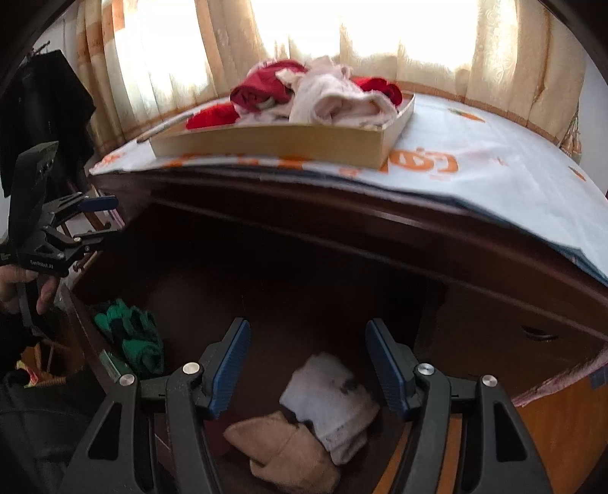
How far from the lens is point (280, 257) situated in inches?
12.76

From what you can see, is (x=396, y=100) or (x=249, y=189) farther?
(x=396, y=100)

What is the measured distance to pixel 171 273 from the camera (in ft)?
1.071

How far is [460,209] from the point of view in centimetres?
10.9

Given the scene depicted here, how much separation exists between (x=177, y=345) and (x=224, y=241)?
0.590ft

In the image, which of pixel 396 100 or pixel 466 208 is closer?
pixel 466 208

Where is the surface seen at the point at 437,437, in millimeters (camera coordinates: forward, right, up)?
(44, 37, -50)

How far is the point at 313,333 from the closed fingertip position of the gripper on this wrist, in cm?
12.2

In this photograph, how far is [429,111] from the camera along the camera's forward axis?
0.308m

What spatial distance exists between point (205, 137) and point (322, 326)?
0.230m

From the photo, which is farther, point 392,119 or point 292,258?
point 292,258

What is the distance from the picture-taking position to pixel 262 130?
0.515 ft

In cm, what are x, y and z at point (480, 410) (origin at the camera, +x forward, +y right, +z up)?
(5.1, 6.0, -5.1)

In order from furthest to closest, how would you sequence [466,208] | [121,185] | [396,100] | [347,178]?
[121,185], [396,100], [347,178], [466,208]

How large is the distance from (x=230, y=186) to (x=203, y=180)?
0.034m

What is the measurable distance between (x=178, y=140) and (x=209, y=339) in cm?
23.5

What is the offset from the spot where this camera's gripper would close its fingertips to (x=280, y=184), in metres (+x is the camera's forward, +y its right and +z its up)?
(0.020, -0.019, 0.087)

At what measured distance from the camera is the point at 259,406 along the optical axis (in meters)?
0.194

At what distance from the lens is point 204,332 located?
0.853ft

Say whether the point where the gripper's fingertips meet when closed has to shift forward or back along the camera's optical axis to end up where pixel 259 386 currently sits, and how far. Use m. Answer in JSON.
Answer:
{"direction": "forward", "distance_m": 0.080}

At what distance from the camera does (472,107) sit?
1.324ft

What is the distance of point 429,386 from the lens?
0.065 metres

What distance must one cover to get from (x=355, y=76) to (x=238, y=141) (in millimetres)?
587

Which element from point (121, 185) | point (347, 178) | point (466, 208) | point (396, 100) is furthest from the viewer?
point (121, 185)

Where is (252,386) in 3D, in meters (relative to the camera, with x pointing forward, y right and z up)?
(0.210, -0.055, -0.127)

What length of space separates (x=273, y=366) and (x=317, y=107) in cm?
23.4

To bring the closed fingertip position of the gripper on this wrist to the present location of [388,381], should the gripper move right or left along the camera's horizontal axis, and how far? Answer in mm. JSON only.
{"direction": "right", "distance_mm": 32}
